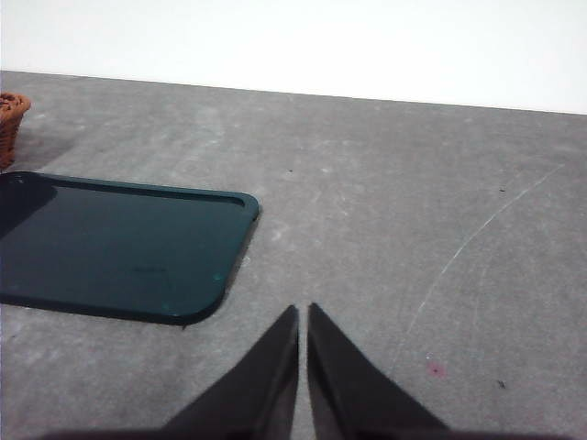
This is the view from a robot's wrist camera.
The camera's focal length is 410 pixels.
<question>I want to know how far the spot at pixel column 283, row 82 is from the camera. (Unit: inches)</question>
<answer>27.4 in</answer>
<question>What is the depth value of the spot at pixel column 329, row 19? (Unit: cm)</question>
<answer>63.6 cm</answer>
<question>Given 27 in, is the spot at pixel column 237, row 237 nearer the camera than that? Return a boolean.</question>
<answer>True</answer>
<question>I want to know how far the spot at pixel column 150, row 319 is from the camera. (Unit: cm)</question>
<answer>27.2 cm</answer>
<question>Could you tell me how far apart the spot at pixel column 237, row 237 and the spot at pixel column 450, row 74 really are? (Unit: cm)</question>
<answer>48.4 cm</answer>
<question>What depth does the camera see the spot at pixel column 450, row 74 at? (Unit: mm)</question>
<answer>650 mm</answer>
